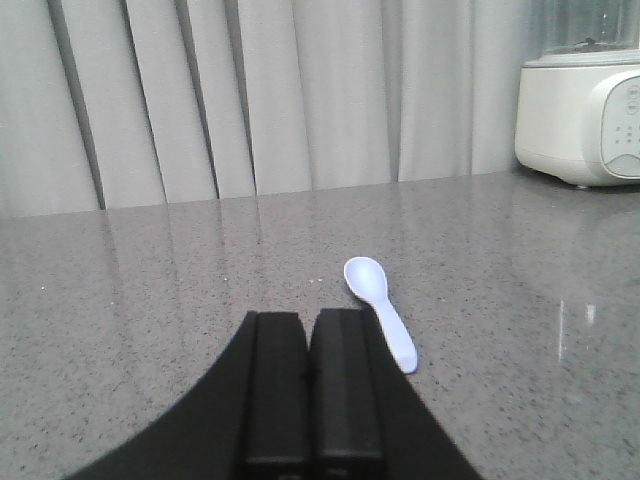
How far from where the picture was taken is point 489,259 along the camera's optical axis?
0.495 meters

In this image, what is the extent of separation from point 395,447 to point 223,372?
3.3cm

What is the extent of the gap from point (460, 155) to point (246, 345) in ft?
2.574

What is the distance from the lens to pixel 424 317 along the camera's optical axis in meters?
0.396

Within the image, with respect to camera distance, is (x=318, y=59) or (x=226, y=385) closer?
(x=226, y=385)

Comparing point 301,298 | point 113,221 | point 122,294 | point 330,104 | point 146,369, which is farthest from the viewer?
point 330,104

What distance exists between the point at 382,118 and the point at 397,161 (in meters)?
0.077

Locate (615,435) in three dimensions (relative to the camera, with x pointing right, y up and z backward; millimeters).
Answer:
(164, -115, -265)

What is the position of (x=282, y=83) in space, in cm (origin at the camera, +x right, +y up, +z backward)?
(-3.9, 20.7, -75.0)

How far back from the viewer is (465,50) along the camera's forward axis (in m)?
0.790

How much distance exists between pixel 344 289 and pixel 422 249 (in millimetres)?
123

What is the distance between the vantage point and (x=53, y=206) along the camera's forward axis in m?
0.773

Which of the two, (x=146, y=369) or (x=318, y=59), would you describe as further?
(x=318, y=59)

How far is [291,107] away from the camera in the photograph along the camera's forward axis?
2.505 feet

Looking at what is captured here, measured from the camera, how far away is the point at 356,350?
9.5 centimetres

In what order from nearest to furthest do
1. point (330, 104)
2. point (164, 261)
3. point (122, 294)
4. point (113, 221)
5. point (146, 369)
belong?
point (146, 369) → point (122, 294) → point (164, 261) → point (113, 221) → point (330, 104)

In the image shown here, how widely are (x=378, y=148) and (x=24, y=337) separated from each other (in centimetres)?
56.0

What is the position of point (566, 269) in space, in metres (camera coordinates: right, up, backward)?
(0.239, -0.046, -0.461)

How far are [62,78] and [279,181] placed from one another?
35.0 cm

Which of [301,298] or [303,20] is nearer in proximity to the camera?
[301,298]

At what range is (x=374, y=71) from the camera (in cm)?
76.4

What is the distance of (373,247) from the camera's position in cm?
54.8

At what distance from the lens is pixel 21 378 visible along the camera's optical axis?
1.181 ft
